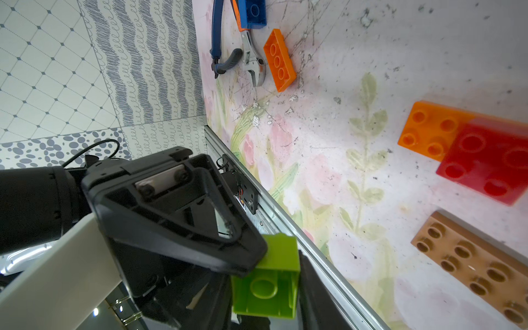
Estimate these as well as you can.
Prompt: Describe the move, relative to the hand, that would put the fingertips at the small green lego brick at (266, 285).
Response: 0.002 metres right, 0.001 metres down and 0.008 metres back

